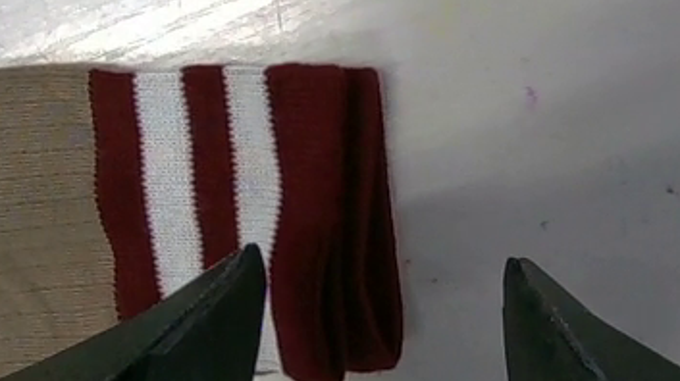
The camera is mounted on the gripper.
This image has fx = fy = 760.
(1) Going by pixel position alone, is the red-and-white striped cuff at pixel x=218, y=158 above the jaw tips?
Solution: Yes.
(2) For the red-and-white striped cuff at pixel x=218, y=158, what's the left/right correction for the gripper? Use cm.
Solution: Left 3.9 cm.
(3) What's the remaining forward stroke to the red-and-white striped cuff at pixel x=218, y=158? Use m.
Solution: 0.034 m.
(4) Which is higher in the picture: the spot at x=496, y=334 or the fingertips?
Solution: The fingertips.
